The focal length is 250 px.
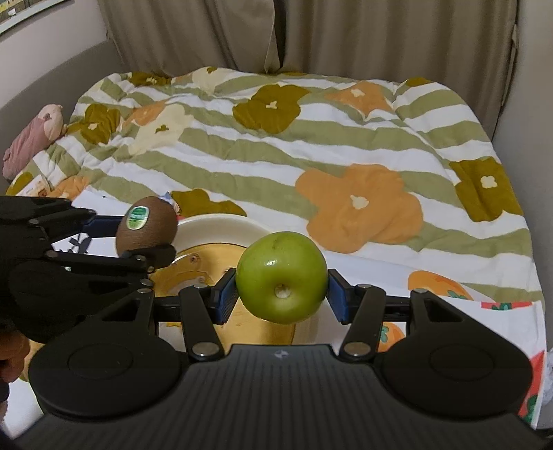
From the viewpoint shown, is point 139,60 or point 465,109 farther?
point 139,60

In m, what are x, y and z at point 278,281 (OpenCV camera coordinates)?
(-0.001, 0.032, 0.116)

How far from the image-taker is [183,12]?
2.985 feet

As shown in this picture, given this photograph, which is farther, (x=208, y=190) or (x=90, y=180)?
(x=90, y=180)

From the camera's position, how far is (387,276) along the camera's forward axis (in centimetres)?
24.7

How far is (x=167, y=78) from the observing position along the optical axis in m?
1.28

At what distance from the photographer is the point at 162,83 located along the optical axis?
119.4 cm

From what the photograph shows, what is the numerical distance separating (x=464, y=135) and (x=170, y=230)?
0.81 m

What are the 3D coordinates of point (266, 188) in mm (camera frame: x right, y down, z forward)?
(-29, -54, 571)

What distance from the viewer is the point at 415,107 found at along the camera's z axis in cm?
74.0

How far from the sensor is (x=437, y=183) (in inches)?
19.87

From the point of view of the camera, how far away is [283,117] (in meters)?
0.73

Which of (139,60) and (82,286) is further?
(139,60)

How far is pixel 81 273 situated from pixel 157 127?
2.859ft

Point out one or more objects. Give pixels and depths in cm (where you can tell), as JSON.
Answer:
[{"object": "kiwi", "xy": [147, 230], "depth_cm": 17.2}, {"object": "green apple", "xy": [282, 277], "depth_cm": 11.6}, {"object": "cloth", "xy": [507, 323]}]

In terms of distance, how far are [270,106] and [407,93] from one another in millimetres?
500

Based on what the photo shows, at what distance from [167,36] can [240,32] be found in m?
0.54

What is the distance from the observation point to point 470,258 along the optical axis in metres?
0.39
